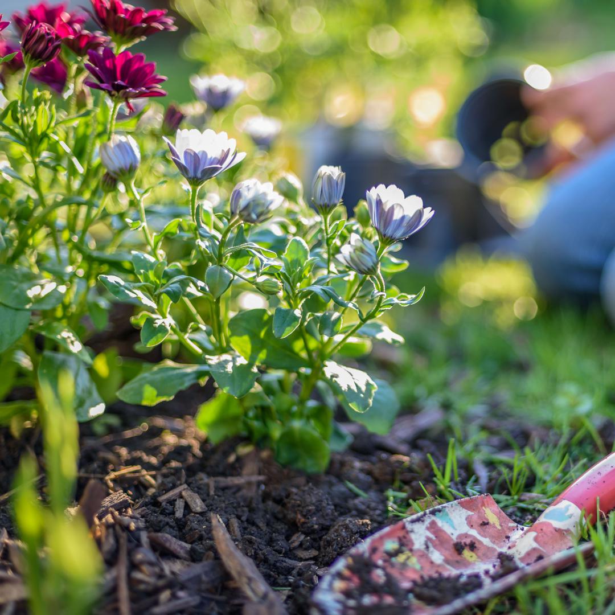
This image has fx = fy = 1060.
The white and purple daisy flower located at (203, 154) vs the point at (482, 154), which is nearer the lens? The white and purple daisy flower located at (203, 154)
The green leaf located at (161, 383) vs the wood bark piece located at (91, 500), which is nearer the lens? The wood bark piece
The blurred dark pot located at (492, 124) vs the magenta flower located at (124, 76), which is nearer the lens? The magenta flower
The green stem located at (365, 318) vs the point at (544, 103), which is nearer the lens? The green stem located at (365, 318)
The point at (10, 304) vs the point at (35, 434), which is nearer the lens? The point at (10, 304)
